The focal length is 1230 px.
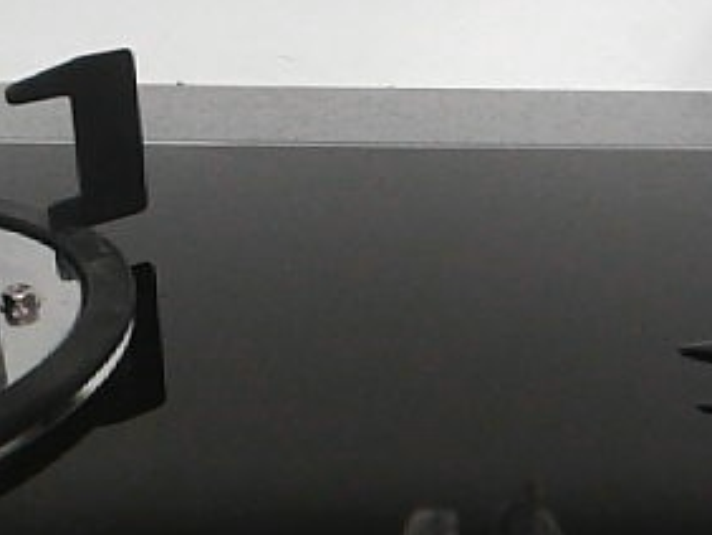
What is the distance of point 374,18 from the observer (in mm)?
552

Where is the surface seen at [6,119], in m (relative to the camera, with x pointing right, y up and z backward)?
(-0.142, 0.061, -0.524)

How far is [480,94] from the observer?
55.5 centimetres

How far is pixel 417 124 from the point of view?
1.688ft

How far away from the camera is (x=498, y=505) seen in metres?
0.266

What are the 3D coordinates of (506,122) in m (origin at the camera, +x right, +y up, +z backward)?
(0.063, 0.061, -0.516)

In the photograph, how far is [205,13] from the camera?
1.821ft

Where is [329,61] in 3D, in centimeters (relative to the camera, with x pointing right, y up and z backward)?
(-1.2, 9.3, -56.2)

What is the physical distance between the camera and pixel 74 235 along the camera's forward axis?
37.8 cm

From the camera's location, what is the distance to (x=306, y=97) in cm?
55.4

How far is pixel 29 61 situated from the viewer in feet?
1.868

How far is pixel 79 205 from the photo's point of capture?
15.09 inches
